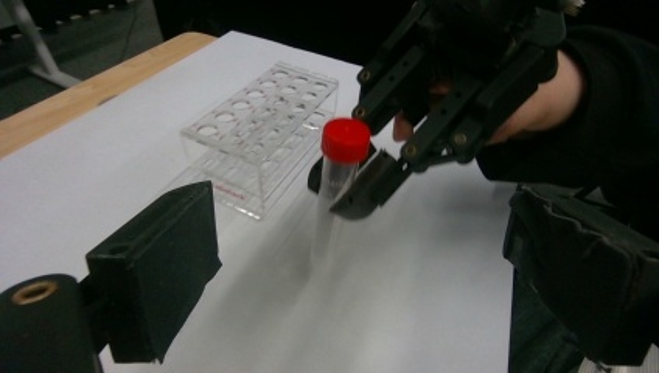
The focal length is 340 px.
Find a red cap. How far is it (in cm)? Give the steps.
Pixel: (347, 132)
Edge pixels: (322, 140), (369, 140)
Apparent size = 369 − 322 = 47 px
Real size ≈ 2.0 cm
Distance from the camera = focal length × real size ÷ apparent size = 340 × 2.0 ÷ 47 = 14.5 cm
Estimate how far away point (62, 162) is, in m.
0.347
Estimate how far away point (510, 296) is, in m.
0.280
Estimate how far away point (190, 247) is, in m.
0.084
